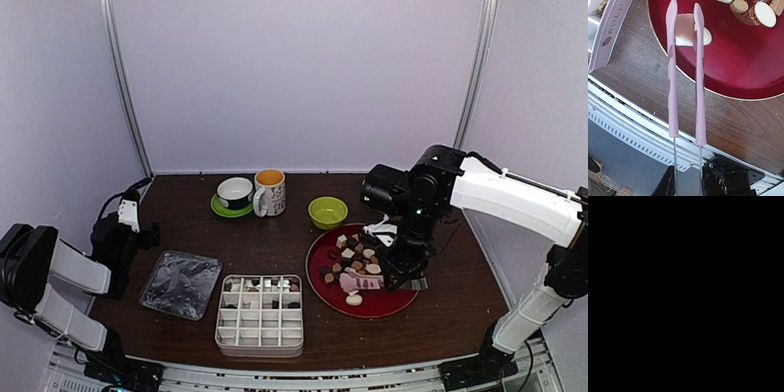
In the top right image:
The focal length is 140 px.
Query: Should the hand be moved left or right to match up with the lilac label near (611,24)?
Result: left
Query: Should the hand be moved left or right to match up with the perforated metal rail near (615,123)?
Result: left
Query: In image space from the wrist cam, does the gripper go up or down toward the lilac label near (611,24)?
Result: up
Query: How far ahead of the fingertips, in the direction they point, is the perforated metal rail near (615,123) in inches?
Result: around 7.1 inches
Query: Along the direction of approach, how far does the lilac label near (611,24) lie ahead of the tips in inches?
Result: around 5.4 inches
